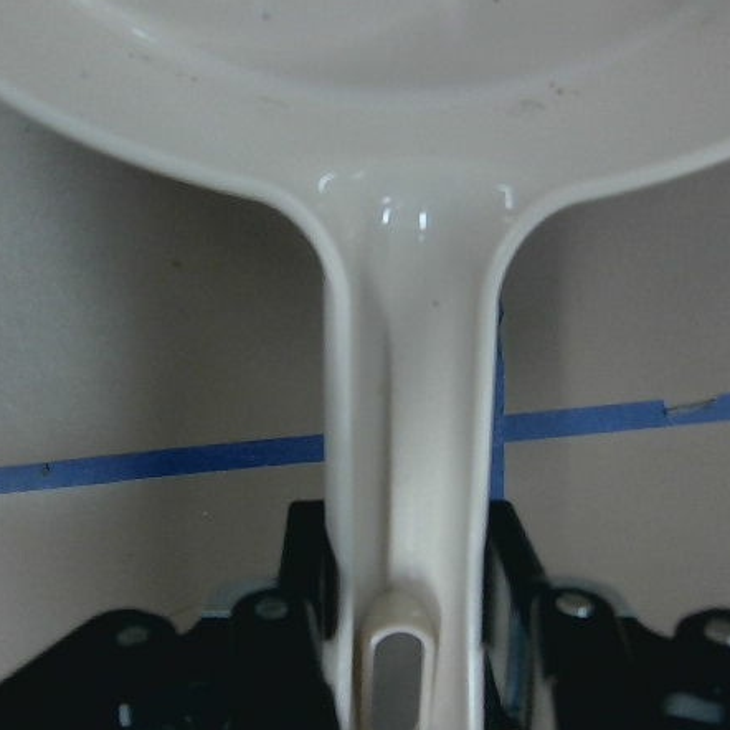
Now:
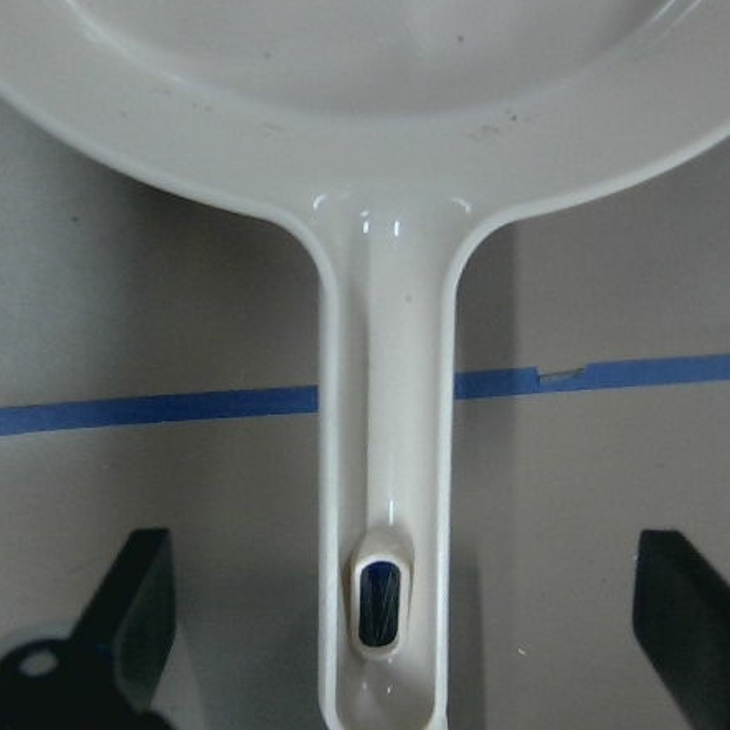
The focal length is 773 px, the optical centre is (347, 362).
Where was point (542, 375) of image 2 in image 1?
[669, 408]
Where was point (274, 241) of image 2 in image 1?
hidden
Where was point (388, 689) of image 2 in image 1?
out of view
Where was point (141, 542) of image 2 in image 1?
on the gripper
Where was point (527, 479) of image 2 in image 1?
[648, 516]
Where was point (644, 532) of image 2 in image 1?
on the gripper
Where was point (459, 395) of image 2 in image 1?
[578, 431]
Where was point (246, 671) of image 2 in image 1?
hidden
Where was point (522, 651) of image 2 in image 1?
hidden
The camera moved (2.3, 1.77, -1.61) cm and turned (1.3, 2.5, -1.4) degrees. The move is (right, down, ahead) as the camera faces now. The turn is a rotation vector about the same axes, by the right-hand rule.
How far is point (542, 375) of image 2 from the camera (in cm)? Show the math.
In image 1: (669, 408)
Lens distortion: small
Without the rotation = (669, 408) rotated by (-1.3, -2.5, 1.4) degrees = (629, 432)
Parallax in x = 629 - 542 = 87 px
Pixels from centre = 629 - 347 = 282 px
Depth = (focal length * move right - pixels from centre * move ahead) / parallax = (773 * 2.3 - 282 * (-1.61)) / 87 = (1777.9 - (-454.02)) / 87 = 2231.92 / 87 = 25.7 cm
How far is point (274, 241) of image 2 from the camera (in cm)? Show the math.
In image 1: hidden, so can't triangulate
Estimated depth ~ 23.5 cm
